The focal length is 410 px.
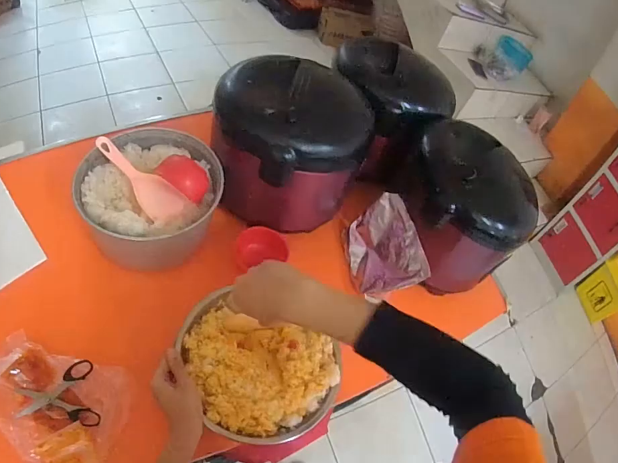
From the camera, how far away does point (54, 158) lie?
2.339 feet

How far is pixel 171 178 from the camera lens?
22.61 inches

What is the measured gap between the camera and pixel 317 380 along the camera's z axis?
54.2 cm

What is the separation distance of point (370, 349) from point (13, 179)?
74.1 cm

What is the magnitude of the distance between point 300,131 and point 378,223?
225 mm

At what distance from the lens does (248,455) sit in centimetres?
97.8

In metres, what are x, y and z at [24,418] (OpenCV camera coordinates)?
(-0.398, 0.271, 0.440)

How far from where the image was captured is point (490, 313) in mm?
805

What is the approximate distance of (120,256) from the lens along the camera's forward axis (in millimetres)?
637

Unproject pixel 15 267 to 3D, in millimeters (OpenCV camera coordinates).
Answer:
(-498, 52, 571)

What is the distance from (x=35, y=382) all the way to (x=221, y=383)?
286 mm

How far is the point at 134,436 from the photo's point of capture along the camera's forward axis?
48.3cm

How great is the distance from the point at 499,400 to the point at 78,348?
1.866 ft

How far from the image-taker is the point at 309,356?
1.813 ft

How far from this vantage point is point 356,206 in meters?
0.835

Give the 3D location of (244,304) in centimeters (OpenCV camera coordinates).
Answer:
(-6.8, 7.7, 42.5)
